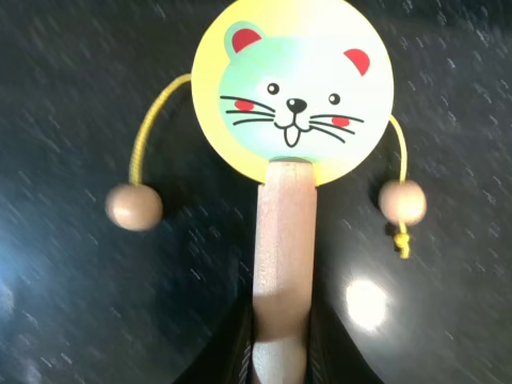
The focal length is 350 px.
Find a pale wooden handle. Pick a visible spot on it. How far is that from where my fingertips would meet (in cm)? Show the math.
Where the fingertips would meet: pixel (281, 302), depth ~ 9.9 cm
Pale wooden handle: pixel (286, 208), depth ~ 8.8 cm
Forward = object depth - fingertip depth = 8.8 - 9.9 = -1.1 cm
Right of the fingertips ~ 0.1 cm
Down from the fingertips ~ -2.7 cm
Straight-line distance = sqrt(forward**2 + right**2 + down**2) = sqrt((-1.1)**2 + 0.1**2 + (-2.7)**2) = 2.9 cm
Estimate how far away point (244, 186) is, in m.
0.102
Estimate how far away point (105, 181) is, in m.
0.100
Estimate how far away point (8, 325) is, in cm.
10.0
